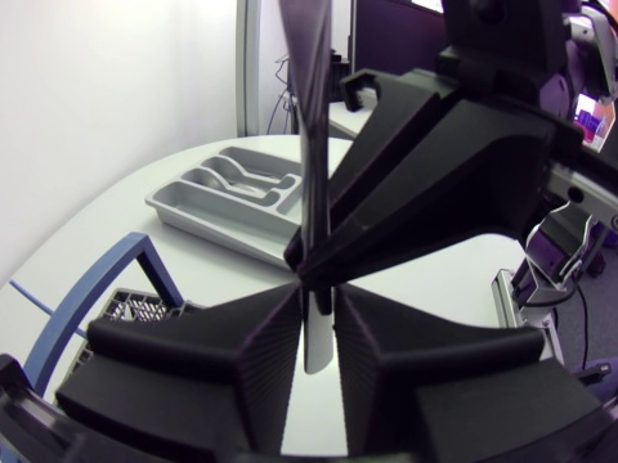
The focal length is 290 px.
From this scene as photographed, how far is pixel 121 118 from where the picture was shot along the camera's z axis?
628mm

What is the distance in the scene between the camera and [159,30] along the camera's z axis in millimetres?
627

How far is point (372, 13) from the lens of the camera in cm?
89.9

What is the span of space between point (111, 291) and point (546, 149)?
0.520 m

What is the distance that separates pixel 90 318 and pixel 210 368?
451 mm

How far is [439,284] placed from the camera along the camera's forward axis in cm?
42.7

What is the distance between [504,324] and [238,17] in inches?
38.14

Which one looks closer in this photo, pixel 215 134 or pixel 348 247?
pixel 348 247

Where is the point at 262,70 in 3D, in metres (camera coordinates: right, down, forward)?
(-0.237, -0.777, 1.248)

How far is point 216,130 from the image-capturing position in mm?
1107

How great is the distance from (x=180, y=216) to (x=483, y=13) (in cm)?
48.7

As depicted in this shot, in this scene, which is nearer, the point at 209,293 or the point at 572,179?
the point at 572,179

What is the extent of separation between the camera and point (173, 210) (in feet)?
1.527

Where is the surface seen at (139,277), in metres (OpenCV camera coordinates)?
(-0.276, 0.079, 0.416)

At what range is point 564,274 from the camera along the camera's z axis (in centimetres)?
25.0

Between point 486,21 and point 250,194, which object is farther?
point 250,194

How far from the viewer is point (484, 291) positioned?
413 millimetres
